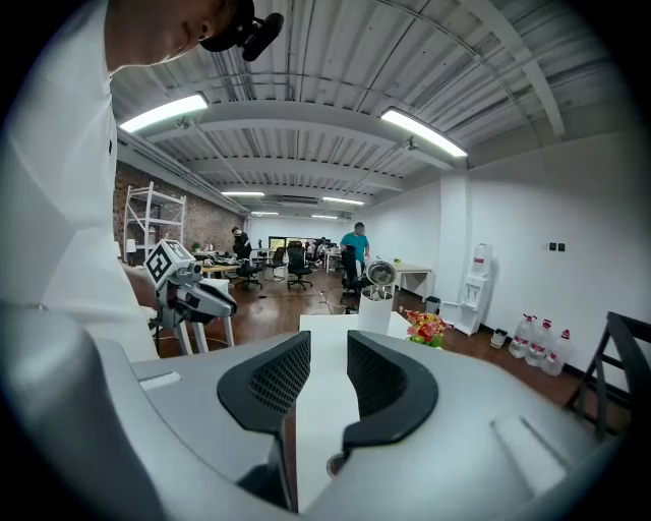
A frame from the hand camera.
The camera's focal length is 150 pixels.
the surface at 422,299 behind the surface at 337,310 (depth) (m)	0.46
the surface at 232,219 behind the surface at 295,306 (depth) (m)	3.45
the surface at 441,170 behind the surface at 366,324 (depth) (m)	1.65
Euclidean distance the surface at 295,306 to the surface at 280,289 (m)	1.10
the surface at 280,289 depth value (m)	3.65
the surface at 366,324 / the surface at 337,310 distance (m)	2.17
